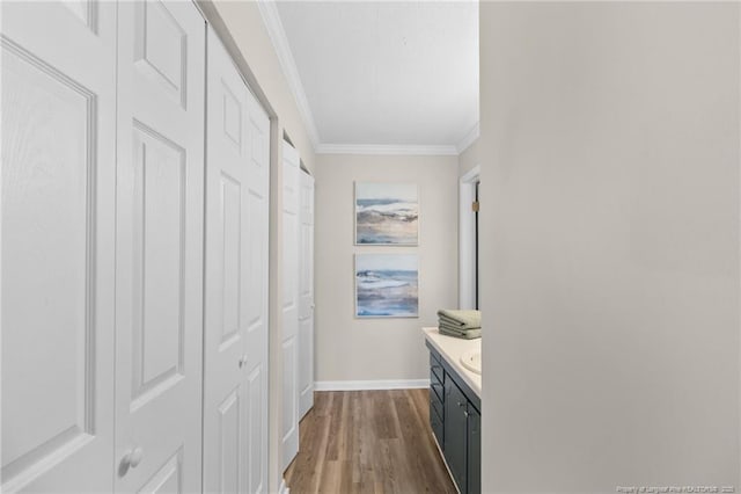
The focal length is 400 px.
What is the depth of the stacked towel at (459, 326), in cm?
293.0
